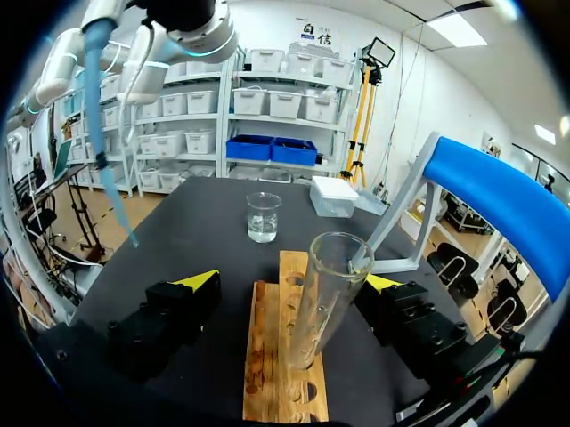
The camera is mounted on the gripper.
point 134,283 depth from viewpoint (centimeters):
21.5
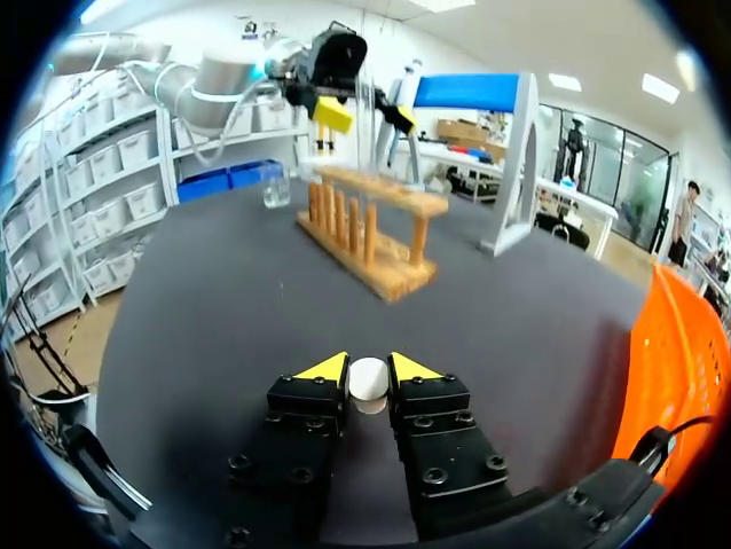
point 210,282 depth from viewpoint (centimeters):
24.0
